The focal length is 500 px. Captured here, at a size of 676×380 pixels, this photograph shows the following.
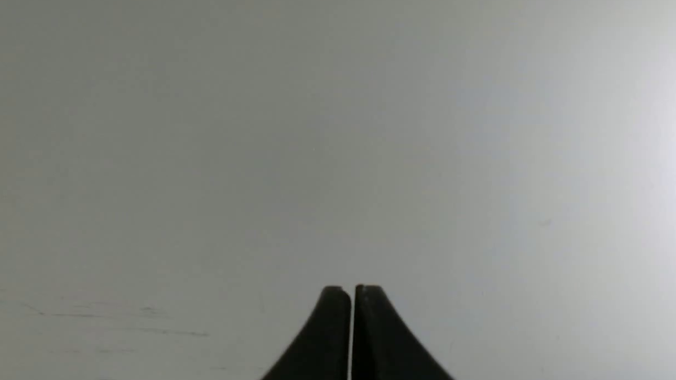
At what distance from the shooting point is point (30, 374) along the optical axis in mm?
693

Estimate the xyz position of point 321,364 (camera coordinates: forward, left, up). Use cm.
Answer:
(8.0, 0.3, -2.8)

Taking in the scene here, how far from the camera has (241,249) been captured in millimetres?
729

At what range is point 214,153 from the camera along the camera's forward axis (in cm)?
72.4

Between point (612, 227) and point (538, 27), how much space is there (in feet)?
1.13

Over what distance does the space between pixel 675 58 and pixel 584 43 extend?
0.527 ft

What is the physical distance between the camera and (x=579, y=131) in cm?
80.1

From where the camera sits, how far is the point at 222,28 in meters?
0.73

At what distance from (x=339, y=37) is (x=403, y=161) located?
0.21 metres

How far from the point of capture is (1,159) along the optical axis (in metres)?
0.69

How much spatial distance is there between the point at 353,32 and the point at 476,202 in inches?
12.81

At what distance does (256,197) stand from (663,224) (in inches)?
26.18

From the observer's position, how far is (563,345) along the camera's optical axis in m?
0.80

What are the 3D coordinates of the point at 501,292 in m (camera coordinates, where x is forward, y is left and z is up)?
(0.789, -0.260, -0.163)

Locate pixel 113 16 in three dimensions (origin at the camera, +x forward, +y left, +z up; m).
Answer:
(0.712, 0.317, 0.245)

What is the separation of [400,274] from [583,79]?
431mm

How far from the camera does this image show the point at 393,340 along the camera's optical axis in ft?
0.29

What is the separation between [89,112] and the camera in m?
0.70
